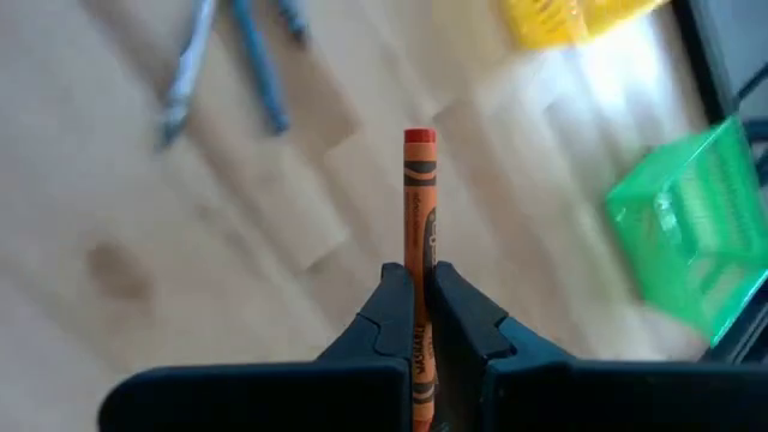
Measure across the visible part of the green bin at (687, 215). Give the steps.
Actual size ~ 15.7 cm
Opposite edges: (664, 145), (733, 319)
Apparent size = sqrt((733 - 664)**2 + (319 - 145)**2) = 187 px
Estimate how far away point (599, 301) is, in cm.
34.0
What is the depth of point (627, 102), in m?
0.340
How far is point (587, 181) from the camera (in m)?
0.325
